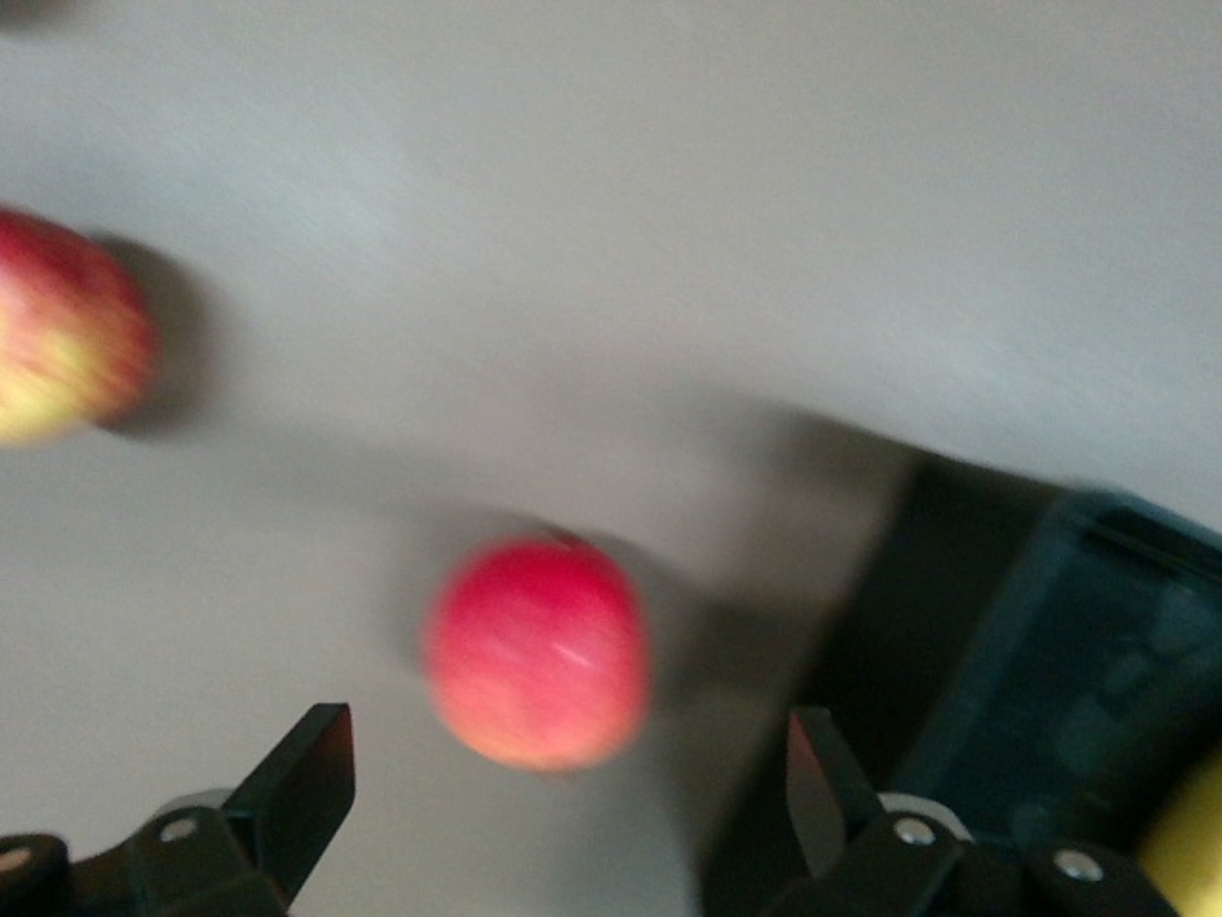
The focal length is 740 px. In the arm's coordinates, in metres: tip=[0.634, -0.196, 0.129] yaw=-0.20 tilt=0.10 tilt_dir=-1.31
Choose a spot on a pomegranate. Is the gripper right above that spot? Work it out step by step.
Pomegranate: pixel (537, 652)
Spot straight below the gripper: (574, 626)
Error right in the picture ≈ -0.012 m
Error up in the picture ≈ -0.007 m
Picture right, in the arm's axes = (cos(yaw), sin(yaw)) = (cos(-0.20), sin(-0.20)) = (0.980, -0.199)
Picture up, in the arm's axes = (-sin(yaw), cos(yaw)) = (0.199, 0.980)
Move = error right × picture right + error up × picture up = -0.012 × (0.980, -0.199) + (-0.007) × (0.199, 0.980) = (-0.013, -0.004) m
Goal = tip + move = (0.634, -0.196) + (-0.013, -0.004) = (0.621, -0.200) m
Distance to move = √((-0.013)² + (-0.004)²) = 0.014 m
Lined up (within 0.02 m)? 0.014 < 0.02, so yes
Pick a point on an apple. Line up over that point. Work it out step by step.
Apple: pixel (58, 325)
Spot straight below the gripper: (574, 626)
Error right in the picture ≈ -0.150 m
Error up in the picture ≈ 0.095 m
Picture right, in the arm's axes = (cos(yaw), sin(yaw)) = (cos(-0.20), sin(-0.20)) = (0.980, -0.199)
Picture up, in the arm's axes = (-sin(yaw), cos(yaw)) = (0.199, 0.980)
Move = error right × picture right + error up × picture up = -0.150 × (0.980, -0.199) + 0.095 × (0.199, 0.980) = (-0.128, 0.123) m
Goal = tip + move = (0.634, -0.196) + (-0.128, 0.123) = (0.506, -0.073) m
Distance to move = √((-0.128)² + 0.123²) = 0.178 m
Lined up before moving (within 0.02 m)? 0.178 ≥ 0.02, so no
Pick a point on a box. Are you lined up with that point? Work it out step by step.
Box: pixel (1070, 652)
Spot straight below the gripper: (574, 626)
Error right in the picture ≈ 0.208 m
Error up in the picture ≈ -0.046 m
Picture right, in the arm's axes = (cos(yaw), sin(yaw)) = (cos(-0.20), sin(-0.20)) = (0.980, -0.199)
Picture up, in the arm's axes = (-sin(yaw), cos(yaw)) = (0.199, 0.980)
Move = error right × picture right + error up × picture up = 0.208 × (0.980, -0.199) + (-0.046) × (0.199, 0.980) = (0.195, -0.086) m
Goal = tip + move = (0.634, -0.196) + (0.195, -0.086) = (0.829, -0.282) m
Distance to move = √(0.195² + (-0.086)²) = 0.213 m
Lined up (within 0.02 m)? 0.213 ≥ 0.02, so no
